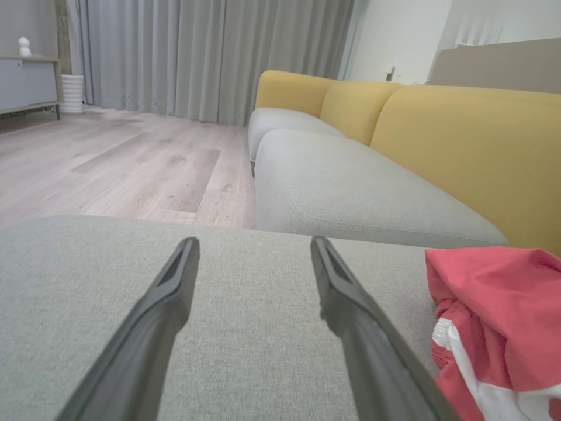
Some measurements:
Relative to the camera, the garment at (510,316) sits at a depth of 19.3 centimeters.
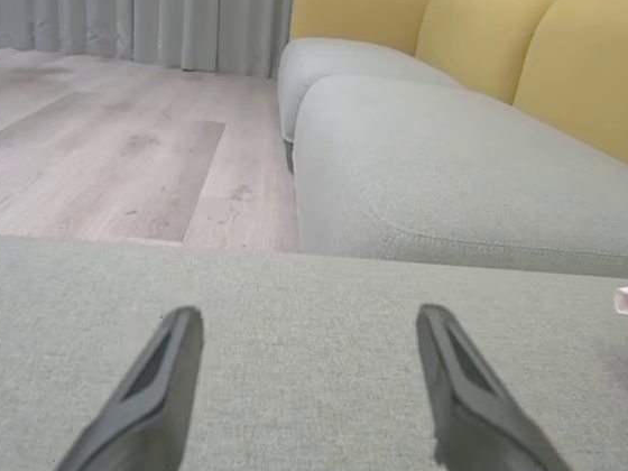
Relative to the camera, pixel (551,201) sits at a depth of 67.4 centimeters.
